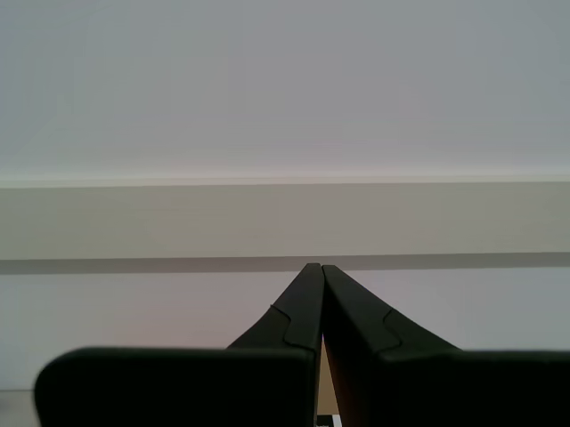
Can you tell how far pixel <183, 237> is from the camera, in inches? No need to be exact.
20 in
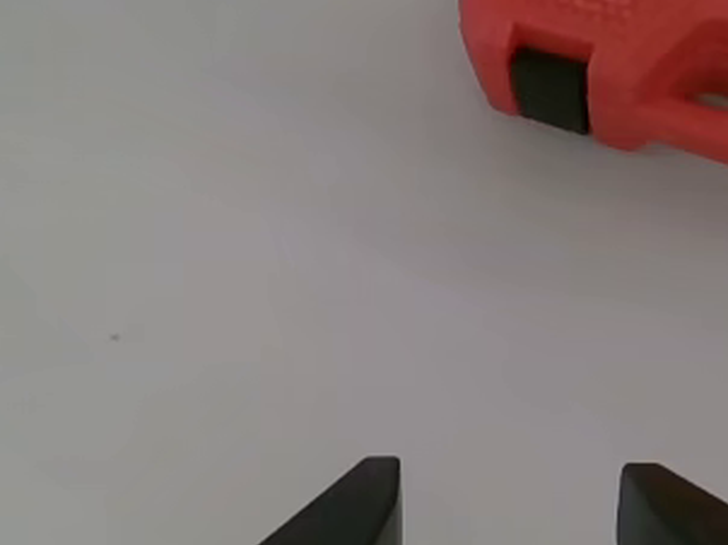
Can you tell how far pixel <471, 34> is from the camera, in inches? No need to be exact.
15 in
